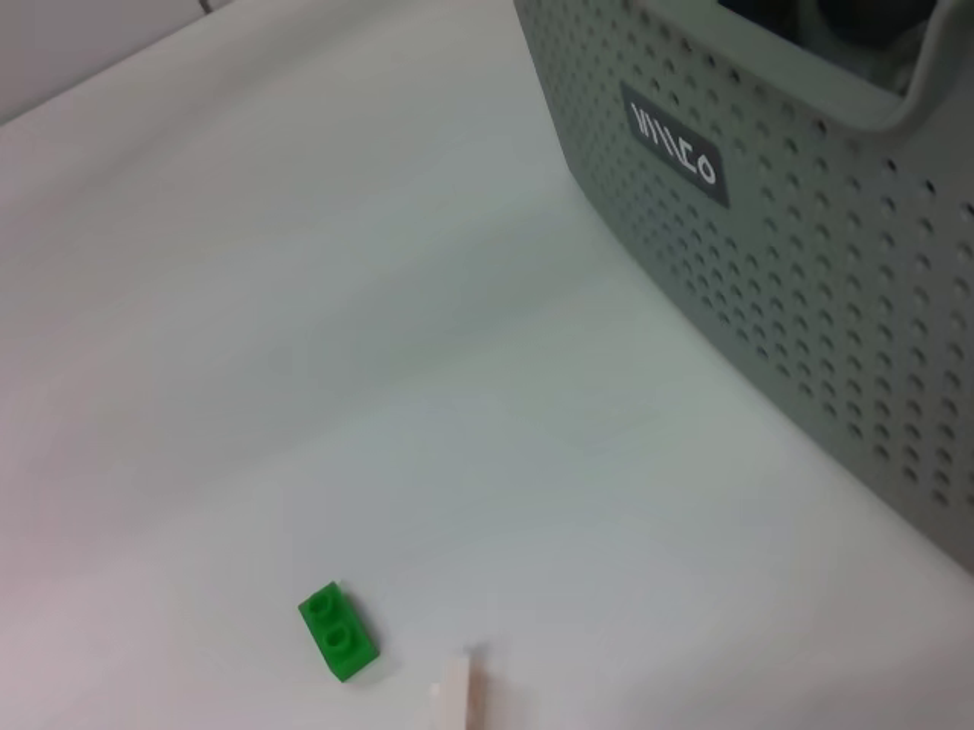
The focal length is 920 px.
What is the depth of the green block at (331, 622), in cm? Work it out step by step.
True size: about 3.3 cm
Endpoints: (315, 594), (360, 670)
Size in pixels = sqrt((360 - 315)^2 + (670 - 594)^2) = 88 px
Distance from the camera = focal length * true size / size in pixels = 920 * 3.3 / 88 = 34.5 cm
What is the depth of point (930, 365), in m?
0.218
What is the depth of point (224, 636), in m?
0.346
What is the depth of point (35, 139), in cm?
66.9
